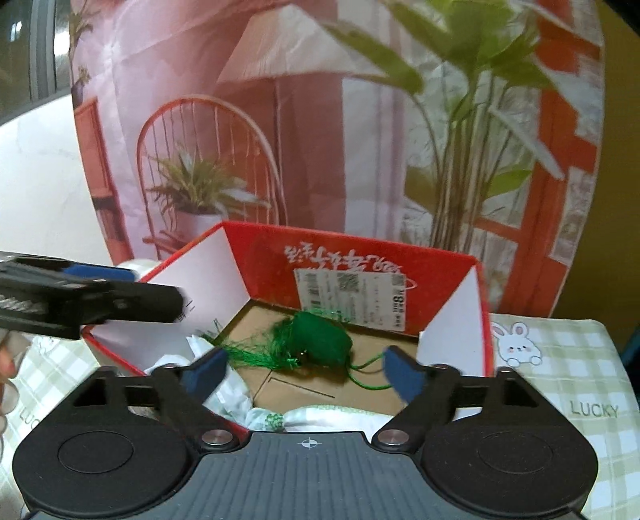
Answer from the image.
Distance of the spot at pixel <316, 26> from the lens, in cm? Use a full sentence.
Looking through the camera, the spot at pixel <316, 26> is about 32.2 centimetres away.
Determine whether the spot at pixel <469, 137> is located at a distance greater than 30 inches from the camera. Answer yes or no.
no
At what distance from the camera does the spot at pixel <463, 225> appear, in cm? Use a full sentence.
The distance from the camera to the spot at pixel <463, 225> is 40.1 centimetres.
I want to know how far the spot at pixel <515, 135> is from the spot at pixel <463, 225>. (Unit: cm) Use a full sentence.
Between the spot at pixel <515, 135> and the spot at pixel <463, 225>, the distance is 16.1 centimetres.
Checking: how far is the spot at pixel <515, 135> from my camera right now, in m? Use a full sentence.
Measured from the camera, the spot at pixel <515, 135> is 0.296 metres away.
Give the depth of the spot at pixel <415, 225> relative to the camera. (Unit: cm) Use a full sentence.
The spot at pixel <415, 225> lies at roughly 44.0 centimetres from the camera.
